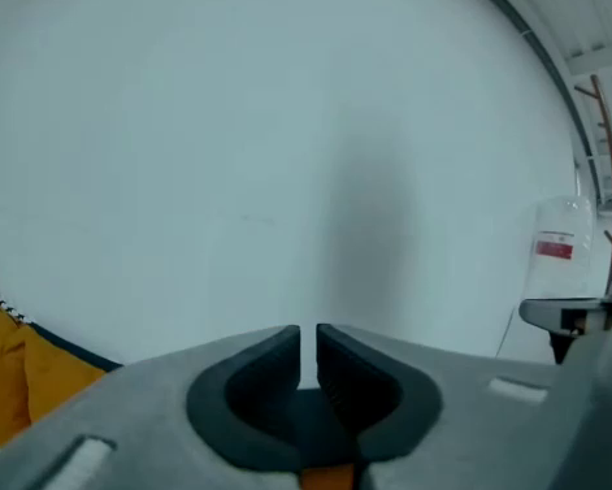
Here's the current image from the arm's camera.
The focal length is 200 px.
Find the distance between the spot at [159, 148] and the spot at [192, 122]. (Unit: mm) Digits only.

81

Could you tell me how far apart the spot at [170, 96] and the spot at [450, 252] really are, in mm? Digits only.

742

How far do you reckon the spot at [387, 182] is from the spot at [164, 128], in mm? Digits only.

466

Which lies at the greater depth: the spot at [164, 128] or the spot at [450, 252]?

spot at [450, 252]

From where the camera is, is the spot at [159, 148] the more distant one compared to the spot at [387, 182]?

No.

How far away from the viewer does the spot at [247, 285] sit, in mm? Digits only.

364

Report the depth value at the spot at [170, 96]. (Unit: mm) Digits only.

281

